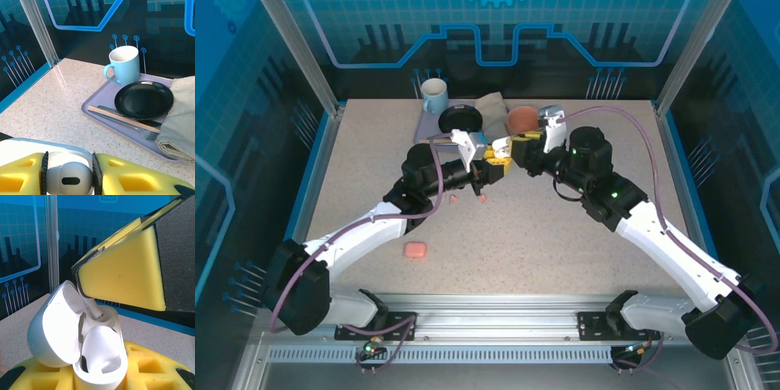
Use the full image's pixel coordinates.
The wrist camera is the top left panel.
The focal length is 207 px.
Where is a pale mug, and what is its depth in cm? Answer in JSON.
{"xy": [124, 64], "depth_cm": 57.0}
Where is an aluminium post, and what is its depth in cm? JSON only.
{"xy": [32, 11], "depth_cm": 80.5}
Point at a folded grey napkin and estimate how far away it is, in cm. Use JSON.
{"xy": [190, 111], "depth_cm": 46.3}
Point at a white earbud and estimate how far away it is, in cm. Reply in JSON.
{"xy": [71, 182], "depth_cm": 8.3}
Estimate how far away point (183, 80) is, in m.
0.534
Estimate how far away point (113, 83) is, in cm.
66.2
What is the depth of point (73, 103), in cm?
65.8
